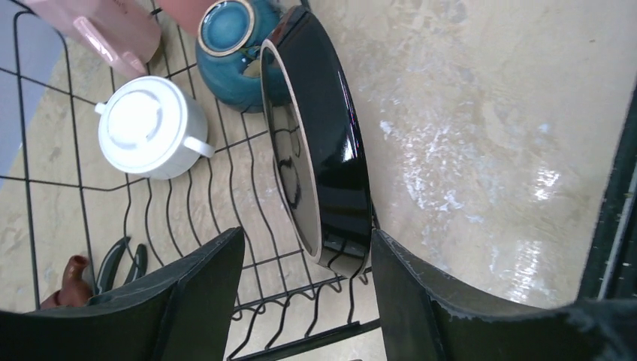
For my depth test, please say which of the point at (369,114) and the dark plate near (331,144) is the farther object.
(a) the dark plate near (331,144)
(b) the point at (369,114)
b
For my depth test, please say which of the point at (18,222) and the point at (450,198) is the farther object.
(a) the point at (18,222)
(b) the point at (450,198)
a
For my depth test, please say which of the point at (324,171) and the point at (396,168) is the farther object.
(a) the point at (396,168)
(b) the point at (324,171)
a
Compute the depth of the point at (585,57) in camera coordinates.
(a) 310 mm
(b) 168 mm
a
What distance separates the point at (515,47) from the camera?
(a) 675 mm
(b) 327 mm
b
